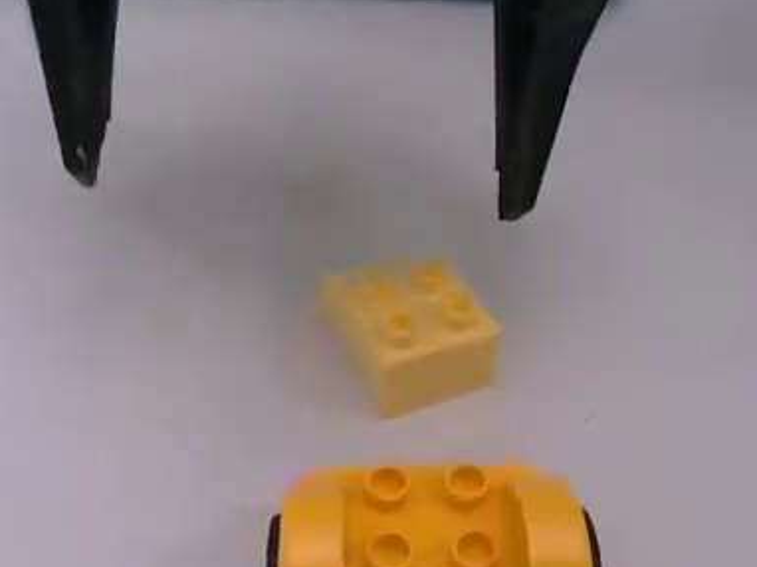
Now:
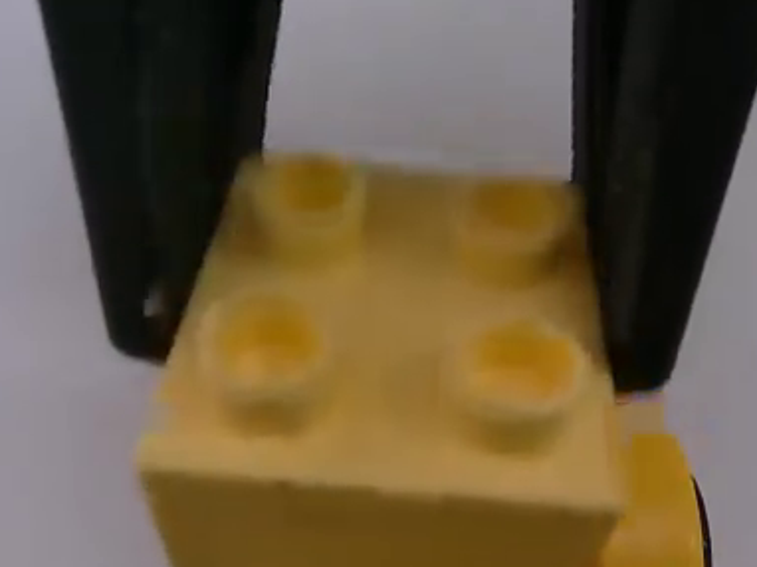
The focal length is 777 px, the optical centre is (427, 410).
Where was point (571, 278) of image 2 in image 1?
moved
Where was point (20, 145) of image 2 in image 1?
[119, 290]
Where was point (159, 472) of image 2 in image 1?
moved
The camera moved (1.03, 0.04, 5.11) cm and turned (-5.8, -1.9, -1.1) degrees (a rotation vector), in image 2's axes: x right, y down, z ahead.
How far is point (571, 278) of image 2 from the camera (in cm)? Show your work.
Match in image 1: it moved, so can't triangulate
Depth by eye: about 6.5 cm
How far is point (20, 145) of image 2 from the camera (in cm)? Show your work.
Match in image 1: (119, 290)
Lens distortion: small
With the camera's turn undone = (119, 290) rotated by (5.8, 1.9, 1.1) degrees = (145, 204)
Shift in x = 145 - 20 = 125 px
Pixels from centre = 145 - 427 = -282 px
Depth = (focal length * move right - pixels from centre * move ahead) / shift = (777 * 1.03 - (-282) * 5.11) / 125 = (800.31 - (-1441.02)) / 125 = 2241.33 / 125 = 17.9 cm
